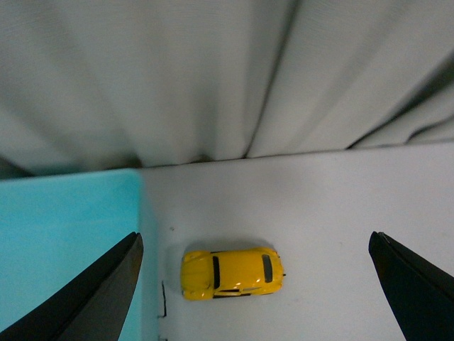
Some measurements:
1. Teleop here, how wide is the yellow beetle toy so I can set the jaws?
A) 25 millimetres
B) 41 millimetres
B) 41 millimetres
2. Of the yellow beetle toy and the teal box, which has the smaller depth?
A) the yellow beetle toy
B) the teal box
A) the yellow beetle toy
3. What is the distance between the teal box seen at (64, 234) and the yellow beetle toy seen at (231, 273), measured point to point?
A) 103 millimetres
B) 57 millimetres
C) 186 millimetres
C) 186 millimetres
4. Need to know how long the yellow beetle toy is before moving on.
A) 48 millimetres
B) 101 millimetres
B) 101 millimetres
